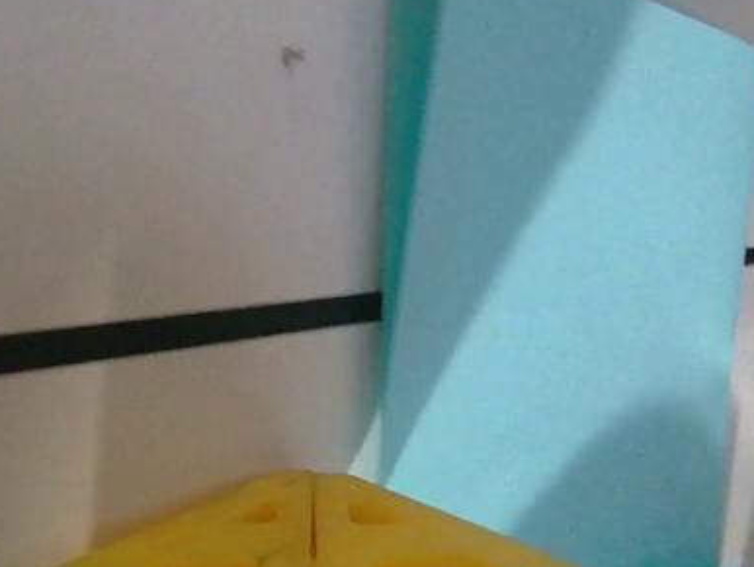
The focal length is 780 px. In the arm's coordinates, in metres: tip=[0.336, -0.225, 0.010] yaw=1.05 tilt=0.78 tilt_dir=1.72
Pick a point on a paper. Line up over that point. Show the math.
Paper: at (563, 259)
Going straight down, the gripper lands at: (299, 506)
Offset right in the image ≈ 0.049 m
Offset up in the image ≈ 0.029 m
Image right, in the arm's axes = (cos(yaw), sin(yaw)) = (cos(1.05), sin(1.05)) = (0.498, 0.867)
Image up, in the arm's axes = (-sin(yaw), cos(yaw)) = (-0.867, 0.498)
Move = offset right × image right + offset up × image up = 0.049 × (0.498, 0.867) + 0.029 × (-0.867, 0.498) = (-0.001, 0.057) m
New position = tip + move = (0.336, -0.225) + (-0.001, 0.057) = (0.335, -0.168) m
Length of the move = √((-0.001)² + 0.057²) = 0.057 m
Lined up to begin with (within 0.02 m)? 0.057 ≥ 0.02, so no
